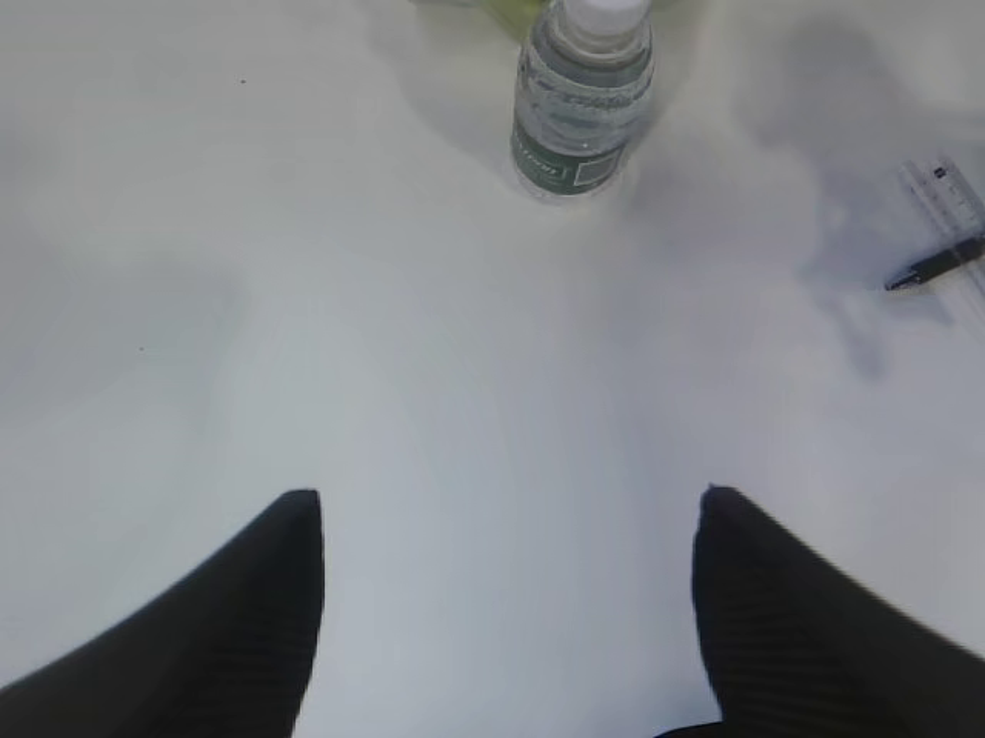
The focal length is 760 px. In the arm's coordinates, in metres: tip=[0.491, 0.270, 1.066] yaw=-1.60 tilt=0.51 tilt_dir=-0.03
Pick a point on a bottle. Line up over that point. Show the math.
Bottle: at (587, 57)
Going straight down, the gripper lands at: (497, 482)
Gap right in the image: about 0.032 m
Gap up in the image: about 0.166 m
Image right, in the arm's axes = (cos(yaw), sin(yaw)) = (cos(-1.60), sin(-1.60)) = (-0.029, -1.000)
Image up, in the arm's axes = (-sin(yaw), cos(yaw)) = (1.000, -0.029)
Move = gap right * image right + gap up * image up = 0.032 * (-0.029, -1.000) + 0.166 * (1.000, -0.029) = (0.165, -0.037) m
Goal = tip + move = (0.491, 0.270) + (0.165, -0.037) = (0.656, 0.233) m
Length of the move = sqrt(0.165^2 + (-0.037)^2) = 0.169 m
Already lined up (within 0.02 m)? 0.169 >= 0.02, so no
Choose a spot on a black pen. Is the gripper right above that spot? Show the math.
Black pen: at (948, 260)
Going straight down, the gripper lands at: (497, 482)
Gap right in the image: about 0.248 m
Gap up in the image: about 0.124 m
Image right, in the arm's axes = (cos(yaw), sin(yaw)) = (cos(-1.60), sin(-1.60)) = (-0.029, -1.000)
Image up, in the arm's axes = (-sin(yaw), cos(yaw)) = (1.000, -0.029)
Move = gap right * image right + gap up * image up = 0.248 * (-0.029, -1.000) + 0.124 * (1.000, -0.029) = (0.117, -0.252) m
Goal = tip + move = (0.491, 0.270) + (0.117, -0.252) = (0.608, 0.018) m
Length of the move = sqrt(0.117^2 + (-0.252)^2) = 0.278 m
Lined up (within 0.02 m)? 0.278 >= 0.02, so no
